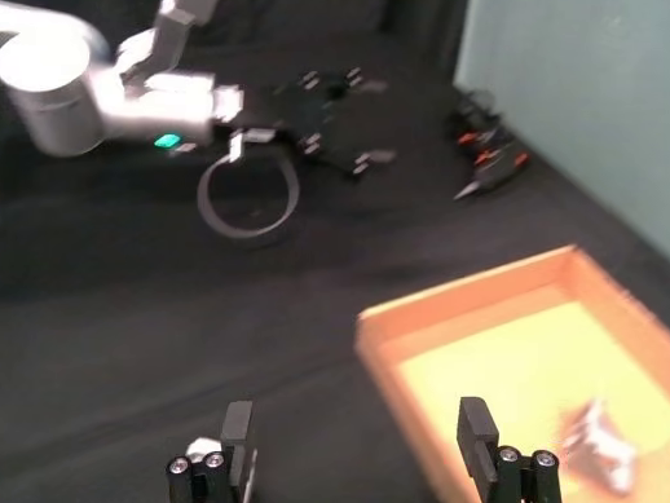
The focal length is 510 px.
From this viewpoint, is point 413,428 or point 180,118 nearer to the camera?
point 413,428

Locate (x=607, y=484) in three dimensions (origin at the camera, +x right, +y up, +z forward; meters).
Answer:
(0.172, -0.148, 0.330)

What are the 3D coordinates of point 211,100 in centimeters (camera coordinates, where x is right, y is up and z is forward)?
(-9.6, 11.8, 39.1)

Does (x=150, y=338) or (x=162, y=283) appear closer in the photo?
(x=150, y=338)

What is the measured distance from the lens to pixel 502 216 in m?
0.53

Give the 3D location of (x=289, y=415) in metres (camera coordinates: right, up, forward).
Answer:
(-0.031, -0.112, 0.349)

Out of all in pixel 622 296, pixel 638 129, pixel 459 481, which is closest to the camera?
pixel 459 481

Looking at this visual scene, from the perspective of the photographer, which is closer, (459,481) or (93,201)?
(459,481)

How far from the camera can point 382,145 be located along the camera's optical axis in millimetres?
602

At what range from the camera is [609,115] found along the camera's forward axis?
0.84 m

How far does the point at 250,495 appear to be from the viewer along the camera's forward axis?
31.0cm

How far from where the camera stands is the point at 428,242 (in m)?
0.49

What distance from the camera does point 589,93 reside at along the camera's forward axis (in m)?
0.86

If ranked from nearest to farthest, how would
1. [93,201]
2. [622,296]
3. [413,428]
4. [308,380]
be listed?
[413,428] → [308,380] → [622,296] → [93,201]

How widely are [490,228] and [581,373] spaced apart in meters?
0.17

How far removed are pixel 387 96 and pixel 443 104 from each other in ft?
0.25

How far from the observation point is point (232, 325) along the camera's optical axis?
0.40 m

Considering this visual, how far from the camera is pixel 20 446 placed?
1.042ft

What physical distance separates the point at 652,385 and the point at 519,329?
0.10 meters

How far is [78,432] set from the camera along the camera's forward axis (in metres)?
0.33

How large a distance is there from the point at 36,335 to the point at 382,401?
0.26 m

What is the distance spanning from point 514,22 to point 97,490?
102.5 centimetres

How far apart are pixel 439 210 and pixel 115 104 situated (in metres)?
0.32
